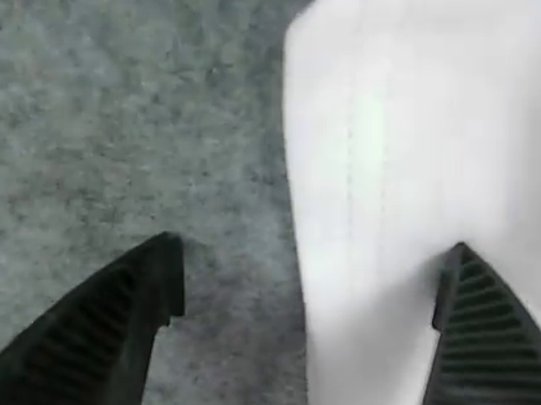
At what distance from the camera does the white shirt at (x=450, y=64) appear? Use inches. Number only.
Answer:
3.8
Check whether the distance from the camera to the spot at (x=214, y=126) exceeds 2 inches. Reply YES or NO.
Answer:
YES
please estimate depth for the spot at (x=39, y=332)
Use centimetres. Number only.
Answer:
9.4
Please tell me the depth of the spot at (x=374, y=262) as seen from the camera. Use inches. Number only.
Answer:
4.6
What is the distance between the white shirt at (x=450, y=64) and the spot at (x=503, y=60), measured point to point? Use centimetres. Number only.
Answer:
0.8
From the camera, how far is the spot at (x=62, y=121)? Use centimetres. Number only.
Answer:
10.1
